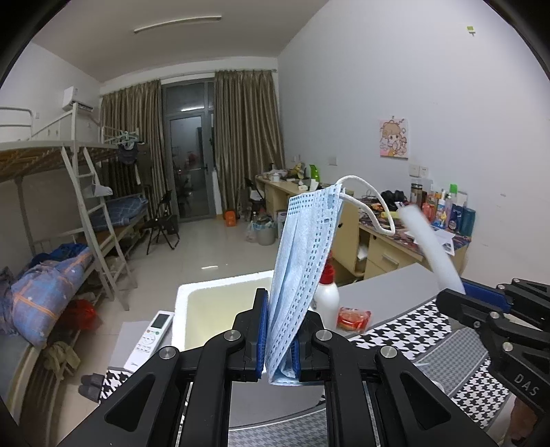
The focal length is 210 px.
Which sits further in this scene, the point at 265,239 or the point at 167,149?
the point at 167,149

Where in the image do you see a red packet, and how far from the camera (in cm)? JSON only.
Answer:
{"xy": [354, 318], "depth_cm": 40.2}

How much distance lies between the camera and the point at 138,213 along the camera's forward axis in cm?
269.1

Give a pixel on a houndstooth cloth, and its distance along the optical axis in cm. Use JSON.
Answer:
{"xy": [413, 330], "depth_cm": 36.5}

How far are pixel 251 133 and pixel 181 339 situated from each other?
12.136ft

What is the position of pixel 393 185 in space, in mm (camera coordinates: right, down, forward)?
(896, -411, 1412)

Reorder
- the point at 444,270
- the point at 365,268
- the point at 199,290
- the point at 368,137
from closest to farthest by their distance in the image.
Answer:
the point at 444,270
the point at 199,290
the point at 365,268
the point at 368,137

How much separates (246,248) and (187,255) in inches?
29.13

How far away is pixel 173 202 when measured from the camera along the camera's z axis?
347.8cm

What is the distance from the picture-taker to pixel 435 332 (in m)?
0.340

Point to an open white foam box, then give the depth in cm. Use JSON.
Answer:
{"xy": [213, 306], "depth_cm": 30.9}

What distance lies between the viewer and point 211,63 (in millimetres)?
2633

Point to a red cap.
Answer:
(327, 275)

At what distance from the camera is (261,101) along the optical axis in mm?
3171

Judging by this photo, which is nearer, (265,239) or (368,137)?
(368,137)

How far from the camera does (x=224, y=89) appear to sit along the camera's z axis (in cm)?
289.5

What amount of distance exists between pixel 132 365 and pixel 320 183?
2.441 meters

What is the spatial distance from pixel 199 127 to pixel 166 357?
3.964 m

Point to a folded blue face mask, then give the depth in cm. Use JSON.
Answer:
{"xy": [303, 261], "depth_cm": 8.9}

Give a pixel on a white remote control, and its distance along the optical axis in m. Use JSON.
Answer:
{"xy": [150, 339], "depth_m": 0.351}

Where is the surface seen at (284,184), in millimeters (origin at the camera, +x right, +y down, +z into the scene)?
(90, -654, 2454)

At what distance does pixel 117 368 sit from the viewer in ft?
0.910

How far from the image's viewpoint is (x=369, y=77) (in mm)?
1268
